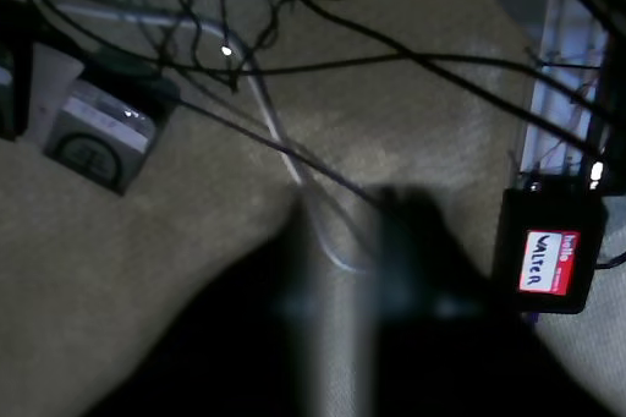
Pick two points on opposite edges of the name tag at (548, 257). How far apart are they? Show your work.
True size ≈ 7.0 cm
Edges: (543, 294), (553, 230)
Size in pixels = sqrt((553 - 543)^2 + (294 - 230)^2) = 65 px
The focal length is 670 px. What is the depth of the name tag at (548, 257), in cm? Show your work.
Distance = focal length * true size / size in pixels = 670 * 7.0 / 65 = 72.2 cm
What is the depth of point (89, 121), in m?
0.697
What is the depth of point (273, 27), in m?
0.695
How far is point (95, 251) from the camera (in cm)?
82.7
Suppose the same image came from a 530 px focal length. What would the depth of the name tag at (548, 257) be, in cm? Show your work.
Distance = focal length * true size / size in pixels = 530 * 7.0 / 65 = 57.1 cm
